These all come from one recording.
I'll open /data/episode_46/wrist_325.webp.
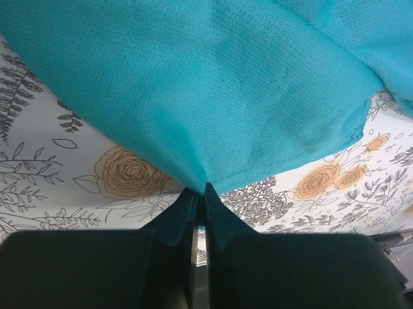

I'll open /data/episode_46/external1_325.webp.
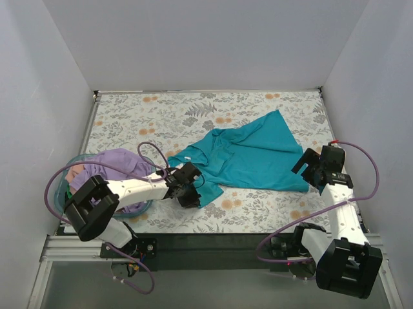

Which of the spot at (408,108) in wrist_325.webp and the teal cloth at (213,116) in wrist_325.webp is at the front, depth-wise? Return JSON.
{"value": "teal cloth at (213,116) in wrist_325.webp"}

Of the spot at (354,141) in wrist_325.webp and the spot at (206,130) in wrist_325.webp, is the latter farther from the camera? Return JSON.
{"value": false}

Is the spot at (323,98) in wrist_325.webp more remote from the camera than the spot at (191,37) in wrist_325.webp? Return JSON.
{"value": true}

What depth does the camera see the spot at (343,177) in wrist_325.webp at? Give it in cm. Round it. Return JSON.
{"value_cm": 21}

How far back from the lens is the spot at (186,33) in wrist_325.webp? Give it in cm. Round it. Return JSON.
{"value_cm": 9}

